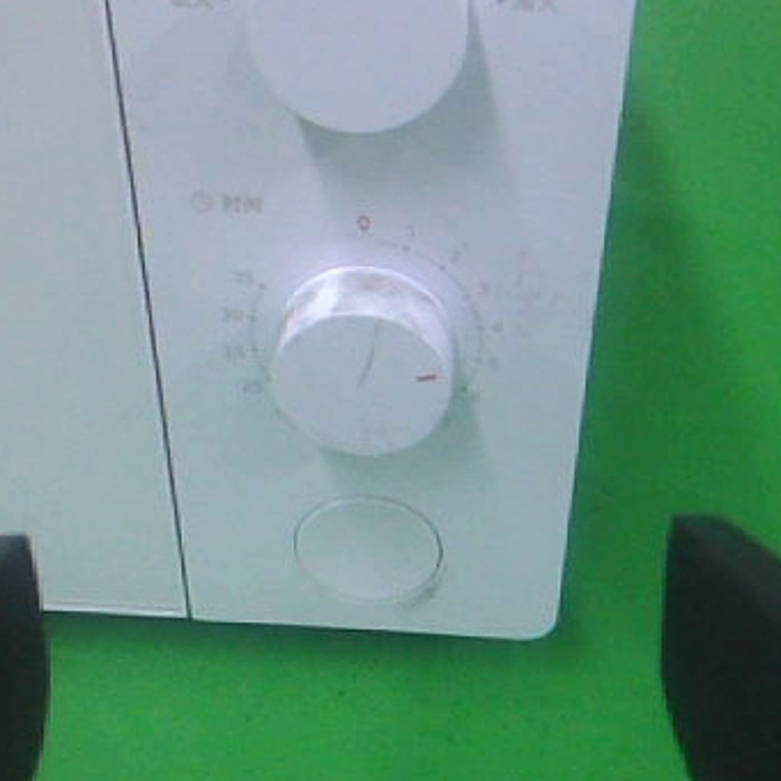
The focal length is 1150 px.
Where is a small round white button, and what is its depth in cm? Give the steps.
Location: (370, 550)
Edge pixels: (294, 546), (441, 555)
Apparent size = sqrt((441 - 294)**2 + (555 - 546)**2) = 147 px
Actual size ~ 3.5 cm
Depth = focal length * actual size / apparent size = 1150 * 3.5 / 147 = 27.4 cm
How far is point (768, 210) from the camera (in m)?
0.508
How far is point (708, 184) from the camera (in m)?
0.526
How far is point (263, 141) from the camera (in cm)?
21.5
